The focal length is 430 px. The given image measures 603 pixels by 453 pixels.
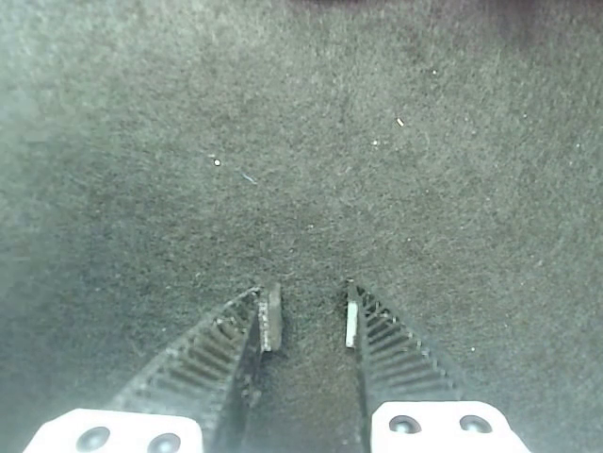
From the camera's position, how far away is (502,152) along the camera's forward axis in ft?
0.494

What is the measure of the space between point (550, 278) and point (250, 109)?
12.3 cm

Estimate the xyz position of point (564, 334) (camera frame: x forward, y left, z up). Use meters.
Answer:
(0.154, -0.096, -0.041)

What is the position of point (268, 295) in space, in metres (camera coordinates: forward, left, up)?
(0.133, 0.009, -0.023)

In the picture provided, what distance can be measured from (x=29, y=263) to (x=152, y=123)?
5.7 centimetres

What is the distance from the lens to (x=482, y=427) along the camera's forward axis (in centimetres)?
7.9

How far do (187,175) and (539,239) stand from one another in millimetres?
126

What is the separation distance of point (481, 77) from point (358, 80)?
0.043m

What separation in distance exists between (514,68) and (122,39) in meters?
0.128

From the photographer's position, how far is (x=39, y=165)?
13.0 cm

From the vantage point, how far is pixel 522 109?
5.90 inches

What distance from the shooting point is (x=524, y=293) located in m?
0.155

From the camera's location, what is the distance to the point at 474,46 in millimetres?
146

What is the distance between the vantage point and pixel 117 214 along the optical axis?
0.137 meters

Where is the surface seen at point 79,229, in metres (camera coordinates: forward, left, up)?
(0.135, 0.068, -0.003)

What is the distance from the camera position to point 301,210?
146 millimetres

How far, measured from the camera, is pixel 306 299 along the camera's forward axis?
145 millimetres

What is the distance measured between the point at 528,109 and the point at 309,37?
80 millimetres
